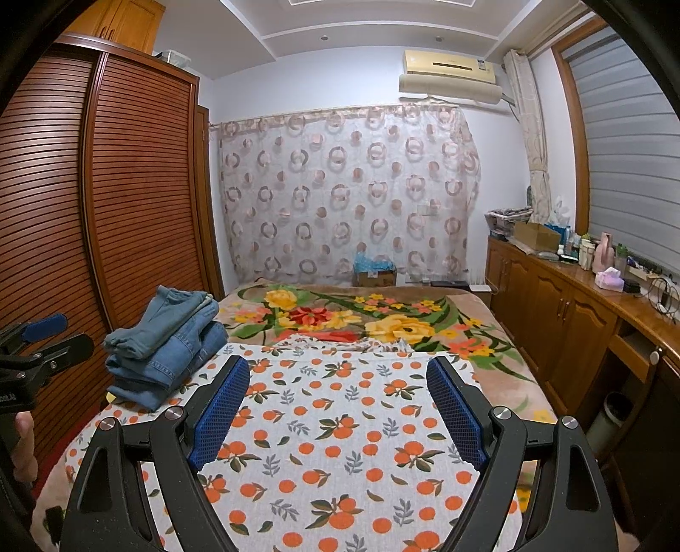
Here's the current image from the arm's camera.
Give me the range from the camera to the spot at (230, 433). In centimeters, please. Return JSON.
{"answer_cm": 33.4}

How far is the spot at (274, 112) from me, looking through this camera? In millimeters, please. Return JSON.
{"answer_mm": 1883}

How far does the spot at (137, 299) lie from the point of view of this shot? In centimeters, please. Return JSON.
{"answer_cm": 97.9}

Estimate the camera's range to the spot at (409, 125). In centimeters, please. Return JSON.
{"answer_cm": 178.2}

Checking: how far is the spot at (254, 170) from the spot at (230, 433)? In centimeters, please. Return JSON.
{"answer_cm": 212.2}

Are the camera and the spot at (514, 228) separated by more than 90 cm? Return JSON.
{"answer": true}

